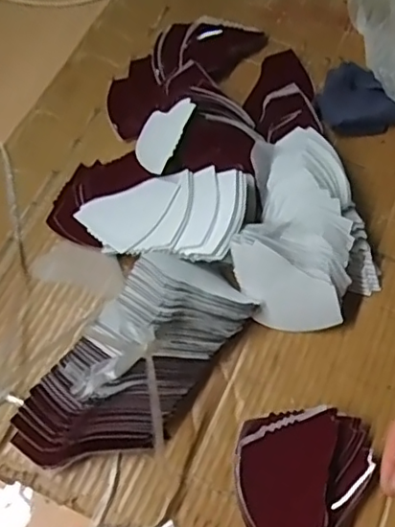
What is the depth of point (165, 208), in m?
0.514
